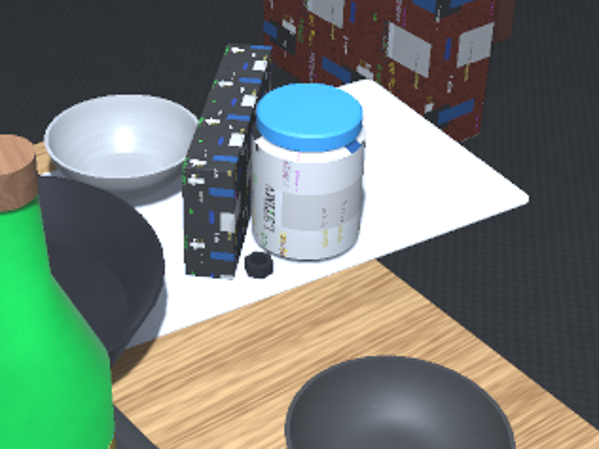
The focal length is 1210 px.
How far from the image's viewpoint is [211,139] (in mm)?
859

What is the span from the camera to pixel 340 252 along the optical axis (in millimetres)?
904

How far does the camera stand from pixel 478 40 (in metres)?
2.563

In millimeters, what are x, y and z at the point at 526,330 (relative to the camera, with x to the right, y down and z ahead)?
(399, 186, 2205)

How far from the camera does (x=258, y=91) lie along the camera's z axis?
0.919m

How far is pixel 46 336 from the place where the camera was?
0.499 m

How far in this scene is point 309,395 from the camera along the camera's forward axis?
75.0cm

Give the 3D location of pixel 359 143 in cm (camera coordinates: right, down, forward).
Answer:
(4.2, -5.8, 86.5)

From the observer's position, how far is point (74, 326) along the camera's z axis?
514 millimetres

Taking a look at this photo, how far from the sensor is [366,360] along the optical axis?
770mm

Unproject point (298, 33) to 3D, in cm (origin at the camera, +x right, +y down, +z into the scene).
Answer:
(-0.1, -45.0, 283.7)

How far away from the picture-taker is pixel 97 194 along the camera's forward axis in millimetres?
892
